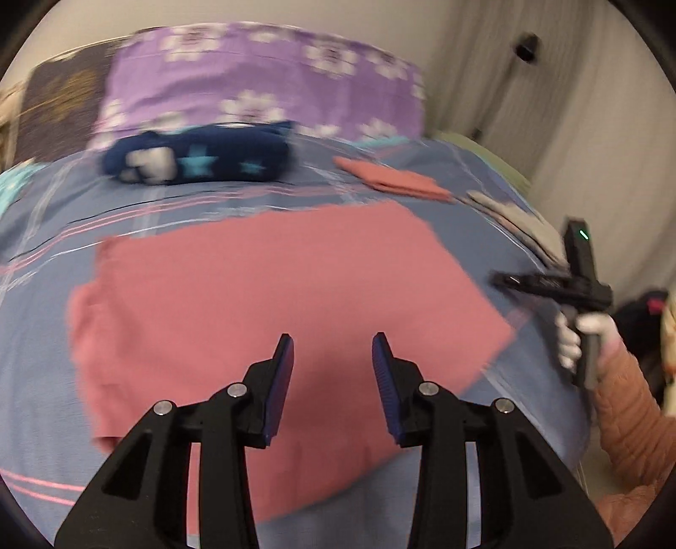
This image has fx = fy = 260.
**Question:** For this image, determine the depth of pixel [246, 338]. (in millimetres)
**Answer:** approximately 191 mm

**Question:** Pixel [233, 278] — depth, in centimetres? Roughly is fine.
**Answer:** approximately 23 cm

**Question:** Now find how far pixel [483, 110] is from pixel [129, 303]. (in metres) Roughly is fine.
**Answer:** approximately 1.61 m

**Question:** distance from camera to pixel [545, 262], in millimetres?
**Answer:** approximately 404 mm

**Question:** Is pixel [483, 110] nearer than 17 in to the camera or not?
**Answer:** no

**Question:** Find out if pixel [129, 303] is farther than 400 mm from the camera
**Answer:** no

